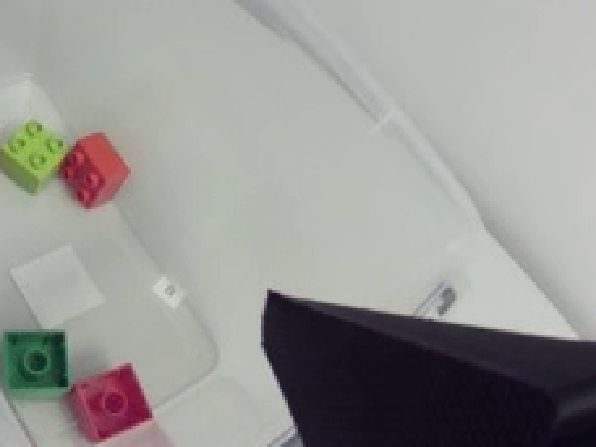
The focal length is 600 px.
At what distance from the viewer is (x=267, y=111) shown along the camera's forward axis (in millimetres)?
258

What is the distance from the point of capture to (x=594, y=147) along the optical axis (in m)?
0.458

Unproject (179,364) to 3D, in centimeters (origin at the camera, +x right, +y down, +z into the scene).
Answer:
(-6.4, 8.0, 32.7)

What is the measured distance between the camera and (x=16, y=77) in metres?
0.346

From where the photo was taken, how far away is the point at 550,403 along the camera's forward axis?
51 mm

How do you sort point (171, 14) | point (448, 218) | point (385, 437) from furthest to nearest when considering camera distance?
point (171, 14)
point (448, 218)
point (385, 437)

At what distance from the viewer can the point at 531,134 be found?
47.9 cm

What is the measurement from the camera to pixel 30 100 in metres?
0.351

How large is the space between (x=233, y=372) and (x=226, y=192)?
11.5 centimetres

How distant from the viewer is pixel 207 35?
0.258 metres

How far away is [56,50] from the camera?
33.1 cm

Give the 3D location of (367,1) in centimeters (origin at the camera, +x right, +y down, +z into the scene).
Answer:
(6.6, -18.0, 47.5)

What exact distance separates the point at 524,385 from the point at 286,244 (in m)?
0.228

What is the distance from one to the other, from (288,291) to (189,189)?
2.94 inches

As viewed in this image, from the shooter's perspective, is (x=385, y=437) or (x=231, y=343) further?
(x=231, y=343)

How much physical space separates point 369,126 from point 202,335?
0.564 ft

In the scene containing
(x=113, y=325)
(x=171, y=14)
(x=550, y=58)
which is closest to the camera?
(x=171, y=14)

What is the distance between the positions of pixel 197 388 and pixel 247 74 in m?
0.176

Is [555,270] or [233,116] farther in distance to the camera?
[555,270]

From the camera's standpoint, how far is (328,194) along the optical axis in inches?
10.06

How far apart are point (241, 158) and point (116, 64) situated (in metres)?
0.092

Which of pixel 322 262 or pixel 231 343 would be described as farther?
pixel 231 343

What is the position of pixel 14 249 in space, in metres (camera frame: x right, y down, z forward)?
(-0.156, 0.017, 0.304)
